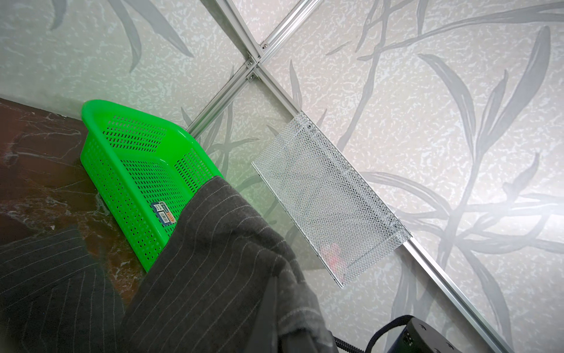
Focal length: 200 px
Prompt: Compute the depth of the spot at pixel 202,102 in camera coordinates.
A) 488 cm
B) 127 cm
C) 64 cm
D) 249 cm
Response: C)

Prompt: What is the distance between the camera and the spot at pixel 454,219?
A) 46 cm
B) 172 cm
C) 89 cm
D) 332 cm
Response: A)

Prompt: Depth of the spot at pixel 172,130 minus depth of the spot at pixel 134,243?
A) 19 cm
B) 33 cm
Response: A)

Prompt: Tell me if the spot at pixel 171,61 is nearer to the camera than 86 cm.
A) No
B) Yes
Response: B)

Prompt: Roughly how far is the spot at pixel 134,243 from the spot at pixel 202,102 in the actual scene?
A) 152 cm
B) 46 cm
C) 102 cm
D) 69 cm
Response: B)

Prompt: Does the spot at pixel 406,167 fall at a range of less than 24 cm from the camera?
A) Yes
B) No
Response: B)

